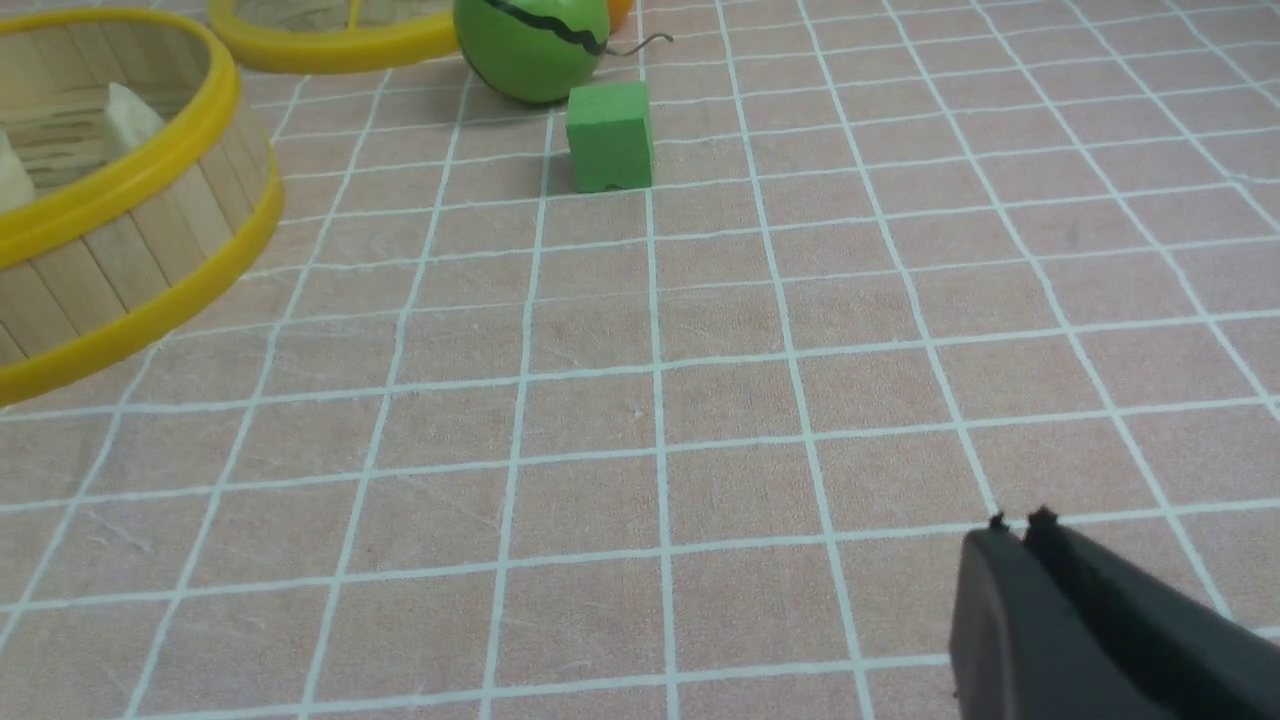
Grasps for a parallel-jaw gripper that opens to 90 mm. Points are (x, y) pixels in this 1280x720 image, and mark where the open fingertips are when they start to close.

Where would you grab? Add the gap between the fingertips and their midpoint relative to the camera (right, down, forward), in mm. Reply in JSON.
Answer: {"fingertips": [[552, 159], [676, 149]], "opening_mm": 56, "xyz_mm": [-20, -100, 410]}

